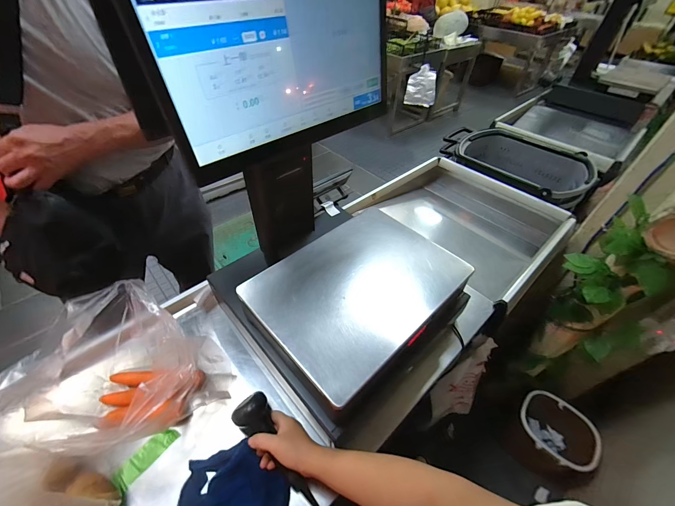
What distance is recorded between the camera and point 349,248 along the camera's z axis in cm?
61.8

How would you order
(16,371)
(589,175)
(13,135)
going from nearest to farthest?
(16,371) → (13,135) → (589,175)

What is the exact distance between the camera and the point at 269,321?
482 mm

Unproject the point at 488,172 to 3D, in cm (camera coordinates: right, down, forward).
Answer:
(60.5, -32.2, 116.4)

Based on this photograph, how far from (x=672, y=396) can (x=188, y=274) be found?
1761 mm

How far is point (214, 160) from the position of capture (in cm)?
36.9

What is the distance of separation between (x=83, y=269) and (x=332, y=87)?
570mm

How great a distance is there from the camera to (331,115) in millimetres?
466

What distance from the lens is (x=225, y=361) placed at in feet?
1.920

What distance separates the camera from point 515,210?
43.14 inches

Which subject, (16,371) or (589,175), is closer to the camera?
(16,371)

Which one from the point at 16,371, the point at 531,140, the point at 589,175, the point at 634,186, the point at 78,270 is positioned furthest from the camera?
the point at 531,140

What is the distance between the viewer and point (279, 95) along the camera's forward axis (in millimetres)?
393

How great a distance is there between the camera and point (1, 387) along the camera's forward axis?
372 millimetres

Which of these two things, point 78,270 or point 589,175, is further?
point 589,175

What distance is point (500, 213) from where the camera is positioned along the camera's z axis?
3.774 ft

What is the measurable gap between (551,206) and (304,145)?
0.899 m

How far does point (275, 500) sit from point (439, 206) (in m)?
1.125

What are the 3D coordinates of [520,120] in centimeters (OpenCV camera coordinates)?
(96.9, -70.4, 153.8)

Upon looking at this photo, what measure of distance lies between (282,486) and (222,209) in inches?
79.71

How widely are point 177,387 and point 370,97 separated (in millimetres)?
576

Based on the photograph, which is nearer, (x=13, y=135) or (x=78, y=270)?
(x=13, y=135)

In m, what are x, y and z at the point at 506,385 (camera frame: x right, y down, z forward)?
(0.781, 0.612, 1.346)
